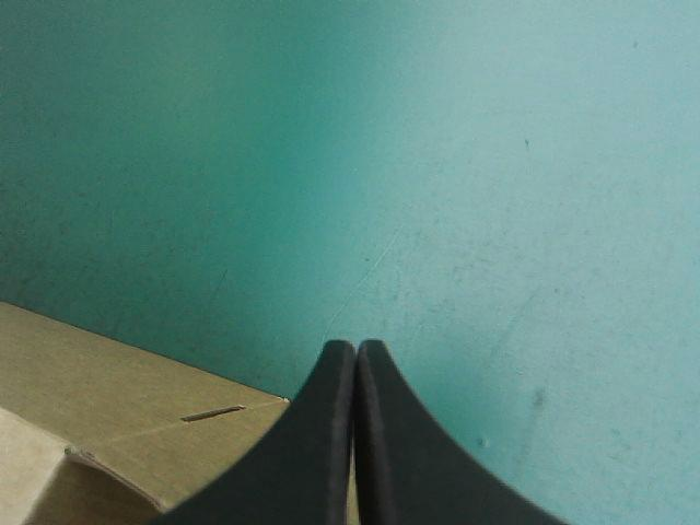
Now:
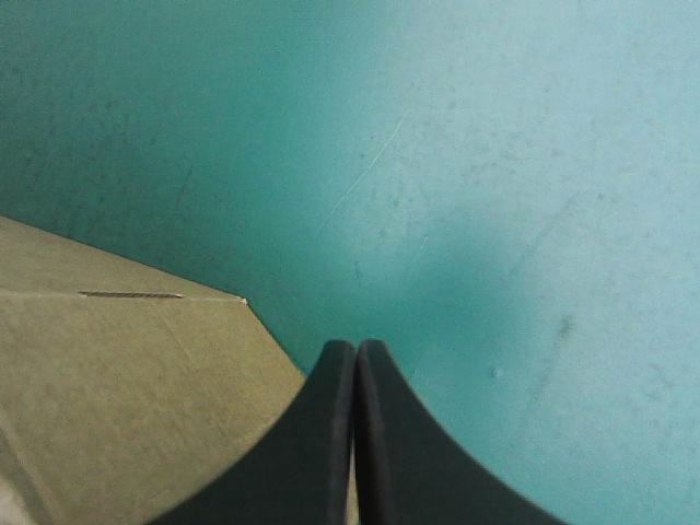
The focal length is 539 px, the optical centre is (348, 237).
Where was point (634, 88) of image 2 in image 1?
[574, 208]
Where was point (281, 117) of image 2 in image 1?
[301, 230]
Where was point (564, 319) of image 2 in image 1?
[538, 393]
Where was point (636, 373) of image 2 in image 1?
[600, 438]
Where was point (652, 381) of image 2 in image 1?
[614, 444]
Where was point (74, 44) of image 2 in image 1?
[134, 175]
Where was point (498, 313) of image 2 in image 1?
[483, 388]
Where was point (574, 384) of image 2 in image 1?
[551, 449]
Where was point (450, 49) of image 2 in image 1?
[432, 180]
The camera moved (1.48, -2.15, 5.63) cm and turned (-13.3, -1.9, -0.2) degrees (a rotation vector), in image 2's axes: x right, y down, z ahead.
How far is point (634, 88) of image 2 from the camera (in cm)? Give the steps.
Match in image 1: (574, 208)
Lens distortion: small
With the camera's turn undone = (574, 208) rotated by (13.3, 1.9, 0.2) degrees = (606, 78)
Parallax in x = 606 − 634 = -28 px
Pixels from centre = 606 − 348 = 258 px
Depth = (focal length × move right − pixels from centre × move ahead) / parallax = (539 × 1.48 − 258 × 5.63) / (-28) = (797.72 − 1452.54) / (-28) = -654.82 / (-28) = 23.4 cm
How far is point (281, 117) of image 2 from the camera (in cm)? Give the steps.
Match in image 1: (301, 230)
Lens distortion: small
With the camera's turn undone = (301, 230) rotated by (13.3, 1.9, 0.2) degrees = (318, 102)
Parallax in x = 318 − 281 = 37 px
Pixels from centre = 318 − 348 = -30 px
Depth = (focal length × move right − pixels from centre × move ahead) / parallax = (539 × 1.48 − (-30) × 5.63) / 37 = (797.72 − (-168.9)) / 37 = 966.62 / 37 = 26.1 cm
